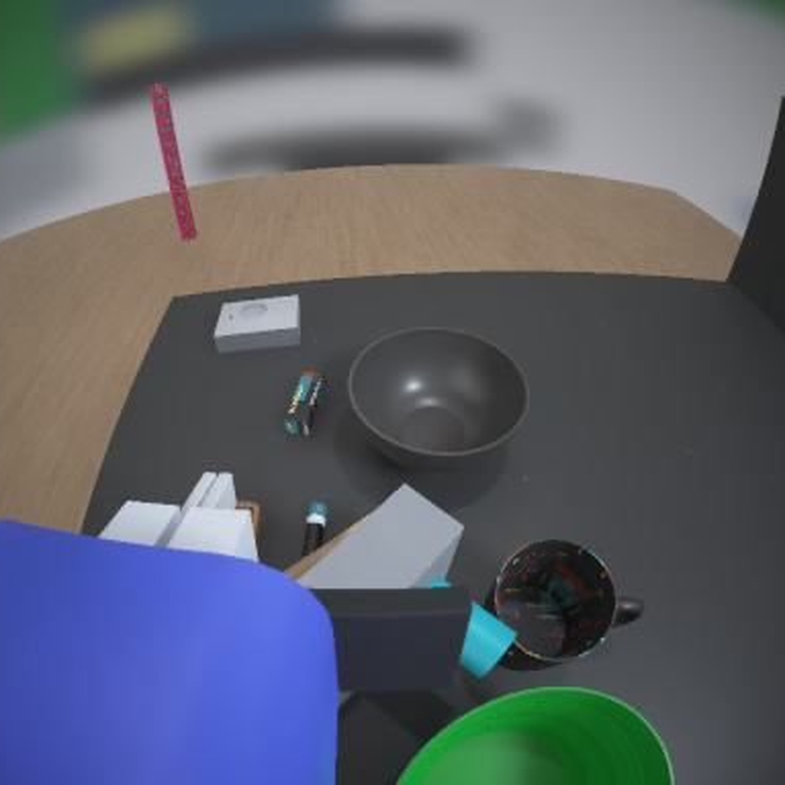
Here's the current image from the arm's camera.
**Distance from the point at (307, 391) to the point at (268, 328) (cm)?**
Approximately 12 cm.

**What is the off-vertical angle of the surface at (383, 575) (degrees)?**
Approximately 90°.

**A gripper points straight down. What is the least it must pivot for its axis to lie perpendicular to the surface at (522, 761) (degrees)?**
Approximately 0°.

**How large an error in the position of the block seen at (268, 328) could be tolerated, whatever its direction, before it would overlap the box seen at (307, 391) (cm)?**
Approximately 7 cm.

